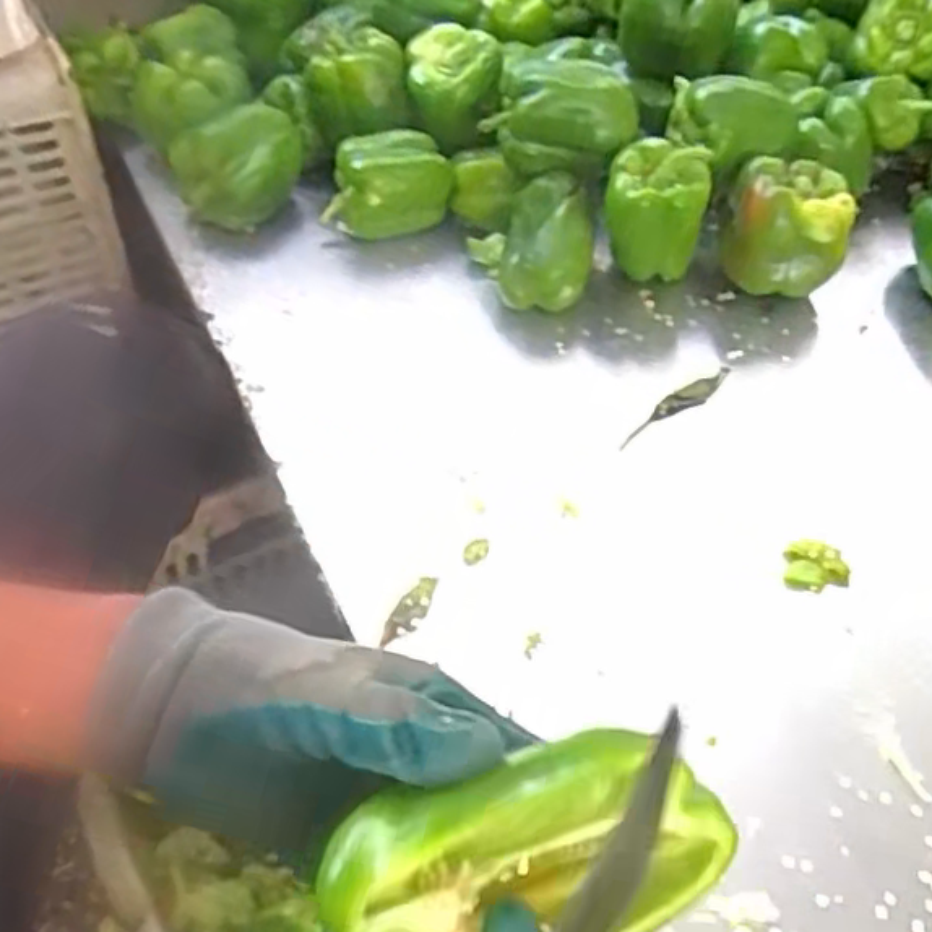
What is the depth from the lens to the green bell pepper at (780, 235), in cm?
77.1
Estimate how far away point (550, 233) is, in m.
0.731
